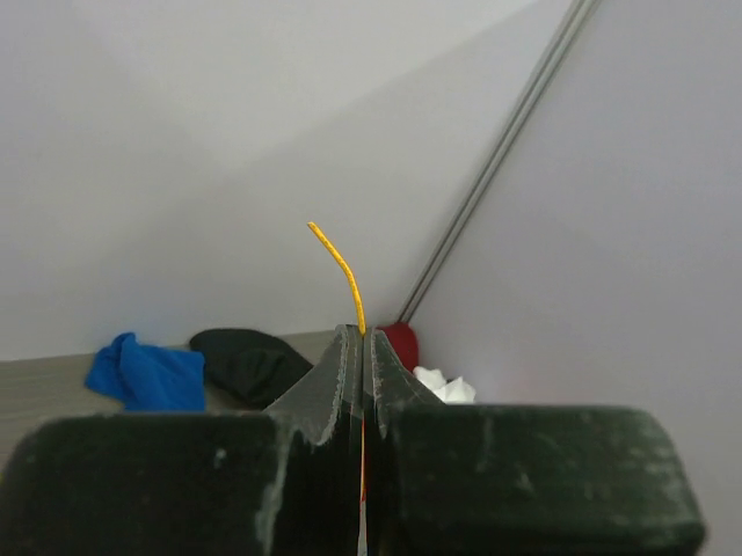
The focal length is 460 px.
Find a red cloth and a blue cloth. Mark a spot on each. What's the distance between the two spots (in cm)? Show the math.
Red cloth: at (402, 338), depth ≈ 112.6 cm
Blue cloth: at (153, 379), depth ≈ 76.3 cm
Difference in the image plane ≈ 44.5 cm
Depth difference = 112.6 - 76.3 = 36.3 cm
Distance = √(difference in the image plane² + depth difference²) = √(44.5² + 36.3²) = 57.4 cm
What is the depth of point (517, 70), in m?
0.88
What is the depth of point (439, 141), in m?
0.90
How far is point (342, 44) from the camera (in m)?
0.68
